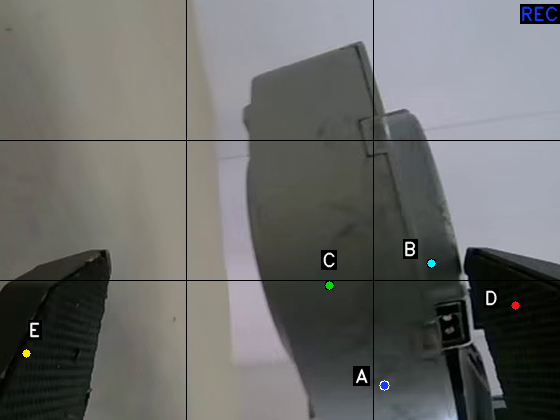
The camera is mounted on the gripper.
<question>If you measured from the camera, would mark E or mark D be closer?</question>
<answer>mark E</answer>
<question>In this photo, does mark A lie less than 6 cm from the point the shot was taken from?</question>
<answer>nope</answer>
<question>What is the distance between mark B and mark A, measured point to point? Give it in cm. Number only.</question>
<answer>2.8</answer>
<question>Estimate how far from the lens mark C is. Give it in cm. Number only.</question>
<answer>10.0</answer>
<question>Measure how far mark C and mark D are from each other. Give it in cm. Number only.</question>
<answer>3.1</answer>
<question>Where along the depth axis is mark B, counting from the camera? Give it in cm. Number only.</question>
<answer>9.9</answer>
